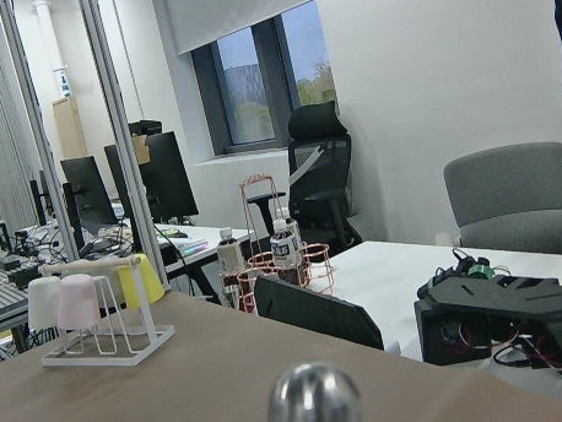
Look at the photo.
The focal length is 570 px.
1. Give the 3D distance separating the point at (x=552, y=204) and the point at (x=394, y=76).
Straight line: 1.2 metres.
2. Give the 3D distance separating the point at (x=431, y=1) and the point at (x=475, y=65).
Straight line: 0.4 metres.
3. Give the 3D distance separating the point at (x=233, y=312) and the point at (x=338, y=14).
Straight line: 2.4 metres.
